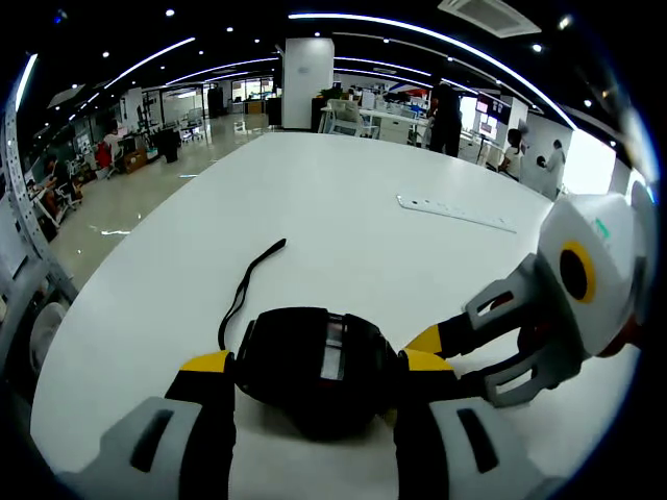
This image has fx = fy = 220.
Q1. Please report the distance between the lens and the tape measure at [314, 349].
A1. 8 centimetres or so.

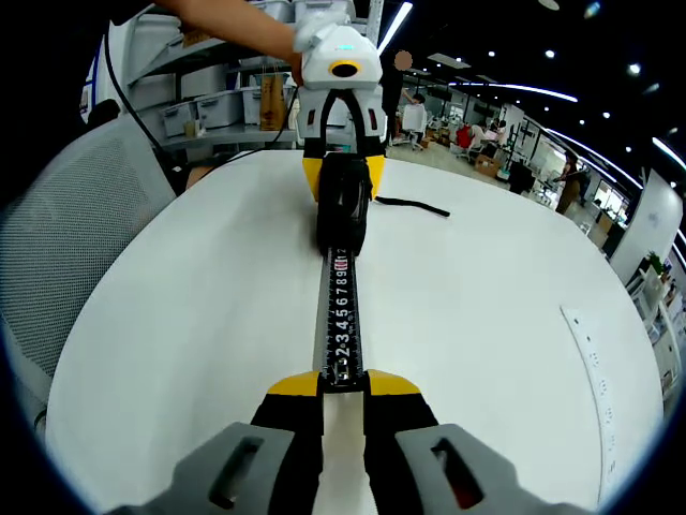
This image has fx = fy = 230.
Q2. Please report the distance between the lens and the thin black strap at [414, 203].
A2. 32 centimetres or so.

